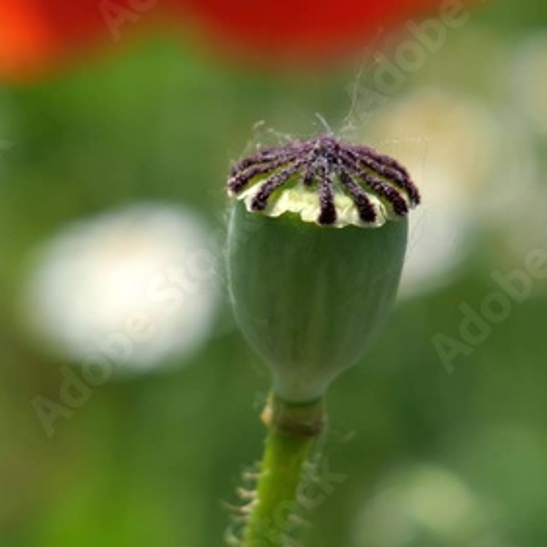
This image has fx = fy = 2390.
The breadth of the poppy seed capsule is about 1 centimetre.
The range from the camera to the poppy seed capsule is 15 centimetres.
